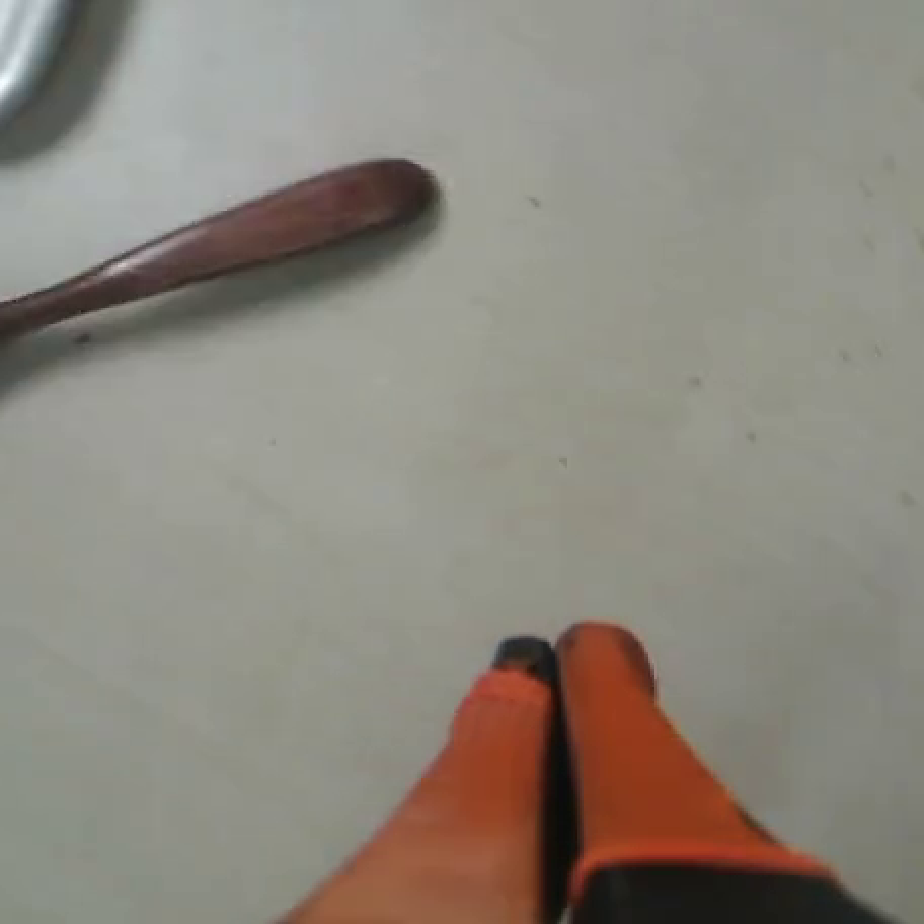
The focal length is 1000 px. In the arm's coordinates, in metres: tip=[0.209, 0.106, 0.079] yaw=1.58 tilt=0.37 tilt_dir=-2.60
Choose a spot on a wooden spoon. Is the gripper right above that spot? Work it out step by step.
Wooden spoon: at (333, 207)
Going straight down, the gripper lands at: (630, 591)
Offset right in the picture ≈ -0.064 m
Offset up in the picture ≈ 0.079 m
Picture right, in the arm's axes = (cos(yaw), sin(yaw)) = (cos(1.58), sin(1.58)) = (-0.009, 1.000)
Picture up, in the arm's axes = (-sin(yaw), cos(yaw)) = (-1.000, -0.009)
Move = offset right × picture right + offset up × picture up = -0.064 × (-0.009, 1.000) + 0.079 × (-1.000, -0.009) = (-0.078, -0.065) m
Target = tip + move = (0.209, 0.106) + (-0.078, -0.065) = (0.131, 0.041) m
Distance to move = √((-0.078)² + (-0.065)²) = 0.102 m
Lined up (within 0.02 m)? 0.102 ≥ 0.02, so no
